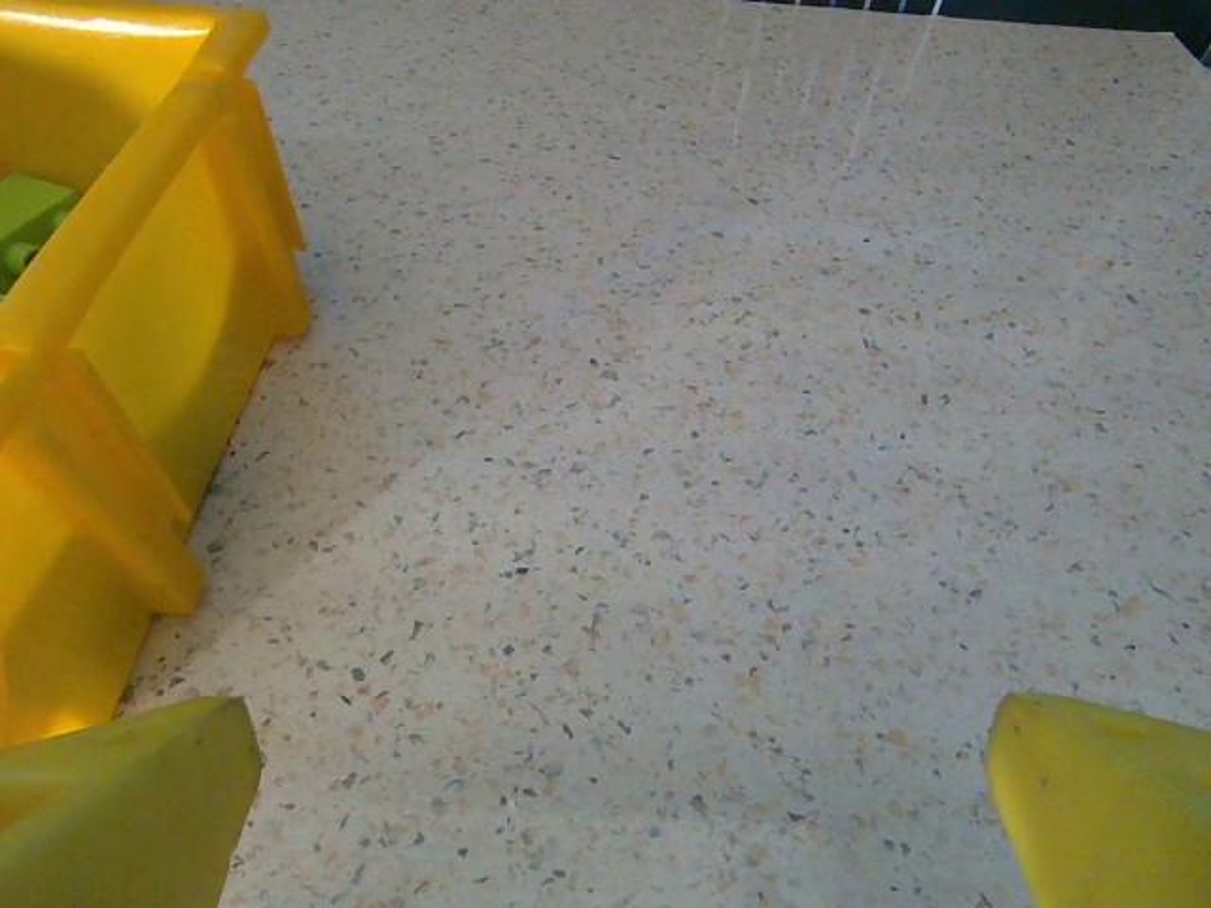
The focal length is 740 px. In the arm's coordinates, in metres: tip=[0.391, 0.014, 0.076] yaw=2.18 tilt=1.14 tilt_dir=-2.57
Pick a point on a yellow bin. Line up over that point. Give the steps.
Yellow bin: at (140, 322)
Going straight down, the gripper lands at: (594, 850)
Gap right in the picture ≈ -0.091 m
Gap up in the picture ≈ 0.079 m
Picture right, in the arm's axes = (cos(yaw), sin(yaw)) = (cos(2.18), sin(2.18)) = (-0.572, 0.820)
Picture up, in the arm's axes = (-sin(yaw), cos(yaw)) = (-0.820, -0.572)
Move = gap right · picture right + gap up · picture up = -0.091 · (-0.572, 0.820) + 0.079 · (-0.820, -0.572) = (-0.013, -0.120) m
Target = tip + move = (0.391, 0.014) + (-0.013, -0.120) = (0.378, -0.106) m
Length of the move = √((-0.013)² + (-0.120)²) = 0.121 m
Lined up before the move (within 0.02 m)? 0.121 ≥ 0.02, so no
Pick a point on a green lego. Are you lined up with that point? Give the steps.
Green lego: at (35, 207)
Going straight down, the gripper lands at: (594, 850)
Gap right in the picture ≈ -0.154 m
Gap up in the picture ≈ 0.148 m
Picture right, in the arm's axes = (cos(yaw), sin(yaw)) = (cos(2.18), sin(2.18)) = (-0.572, 0.820)
Picture up, in the arm's axes = (-sin(yaw), cos(yaw)) = (-0.820, -0.572)
Move = gap right · picture right + gap up · picture up = -0.154 · (-0.572, 0.820) + 0.148 · (-0.820, -0.572) = (-0.033, -0.211) m
Target = tip + move = (0.391, 0.014) + (-0.033, -0.211) = (0.358, -0.197) m
Length of the move = √((-0.033)² + (-0.211)²) = 0.214 m
Lined up (within 0.02 m)? 0.214 ≥ 0.02, so no
